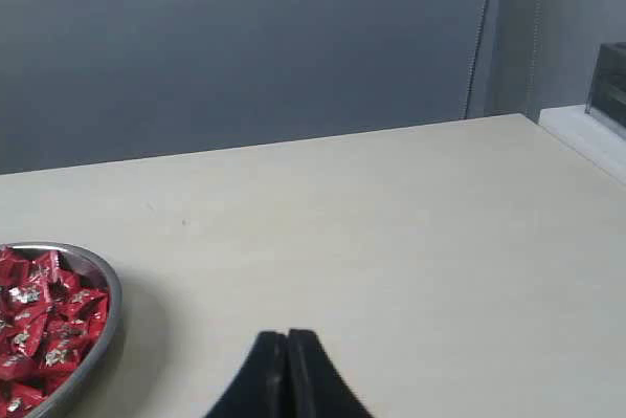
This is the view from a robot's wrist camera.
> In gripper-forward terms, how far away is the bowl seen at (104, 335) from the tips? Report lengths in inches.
7.7 in
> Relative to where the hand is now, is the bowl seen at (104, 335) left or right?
left
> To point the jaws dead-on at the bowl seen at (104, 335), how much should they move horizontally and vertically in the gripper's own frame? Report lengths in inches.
4.7 in left and 4.4 in down
